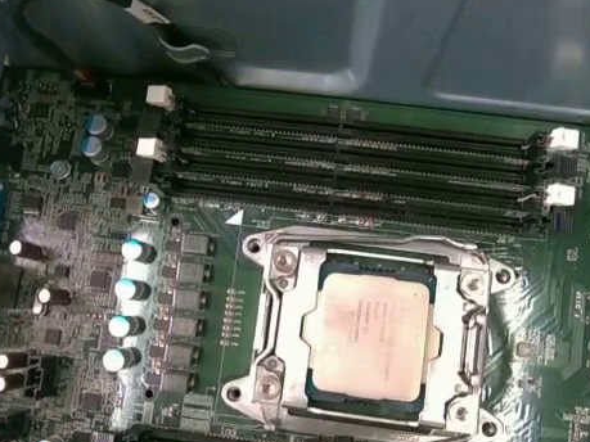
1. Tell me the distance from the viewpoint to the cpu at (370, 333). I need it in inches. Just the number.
7.1
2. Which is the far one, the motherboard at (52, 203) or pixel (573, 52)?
motherboard at (52, 203)
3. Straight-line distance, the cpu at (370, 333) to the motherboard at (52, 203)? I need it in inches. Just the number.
5.3
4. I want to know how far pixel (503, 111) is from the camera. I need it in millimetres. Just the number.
198
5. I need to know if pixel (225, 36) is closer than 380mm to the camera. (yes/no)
yes
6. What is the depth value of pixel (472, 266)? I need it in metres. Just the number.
0.187
